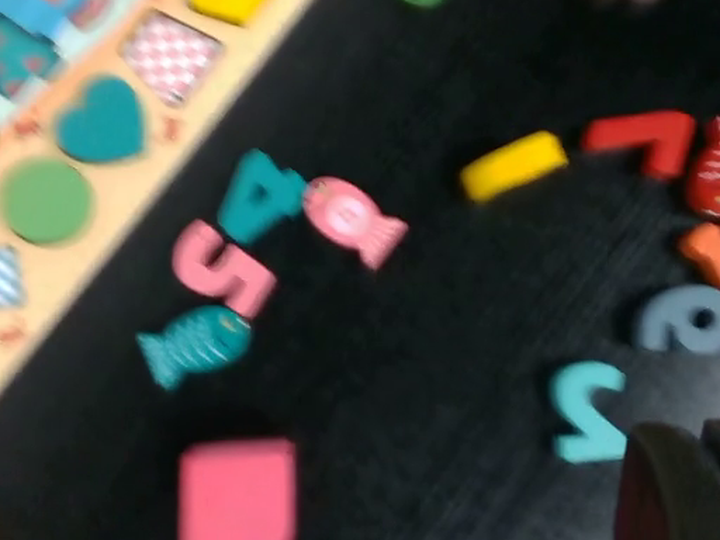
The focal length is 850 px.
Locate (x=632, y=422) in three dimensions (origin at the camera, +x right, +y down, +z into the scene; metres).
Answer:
(0.108, 0.061, 0.341)

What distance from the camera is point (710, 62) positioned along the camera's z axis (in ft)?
1.194

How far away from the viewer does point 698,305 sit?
13.39 inches

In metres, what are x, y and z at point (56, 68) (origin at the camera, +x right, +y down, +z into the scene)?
(-0.124, -0.083, 0.353)

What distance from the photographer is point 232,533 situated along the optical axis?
318 mm

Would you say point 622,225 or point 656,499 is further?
point 622,225

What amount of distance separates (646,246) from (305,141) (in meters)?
0.147

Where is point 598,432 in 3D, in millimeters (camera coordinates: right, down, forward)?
(92, 63, 333)

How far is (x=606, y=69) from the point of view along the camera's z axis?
14.31 inches

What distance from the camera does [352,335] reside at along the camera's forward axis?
34.7cm

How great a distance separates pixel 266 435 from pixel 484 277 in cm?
10.9

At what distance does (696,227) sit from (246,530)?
0.707 ft

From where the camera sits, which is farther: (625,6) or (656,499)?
(625,6)

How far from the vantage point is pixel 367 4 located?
368mm

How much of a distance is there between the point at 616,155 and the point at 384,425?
0.148 m

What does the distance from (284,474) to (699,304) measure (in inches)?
6.90

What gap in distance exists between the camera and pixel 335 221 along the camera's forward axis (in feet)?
1.136

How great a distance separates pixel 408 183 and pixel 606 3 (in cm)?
11.6

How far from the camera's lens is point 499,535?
0.337 metres

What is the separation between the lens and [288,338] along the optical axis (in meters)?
0.348
